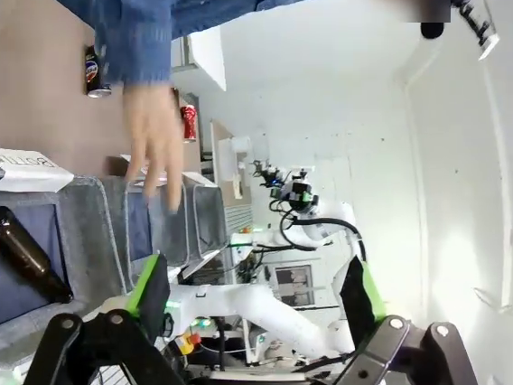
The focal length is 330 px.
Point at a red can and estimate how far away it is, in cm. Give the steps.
Position in the image: (189, 113)
Endpoints: (188, 105), (188, 141)
Apparent span = 141 - 105 = 36 px
True span: about 13.1 cm
Depth = focal length * true span / apparent span = 330 * 13.1 / 36 = 120.1 cm
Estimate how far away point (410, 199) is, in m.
3.190
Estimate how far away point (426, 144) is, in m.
2.850
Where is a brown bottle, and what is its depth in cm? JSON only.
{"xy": [4, 230], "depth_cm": 36.2}
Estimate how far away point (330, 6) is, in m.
2.470
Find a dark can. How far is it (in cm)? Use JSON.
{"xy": [97, 89], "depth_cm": 62.3}
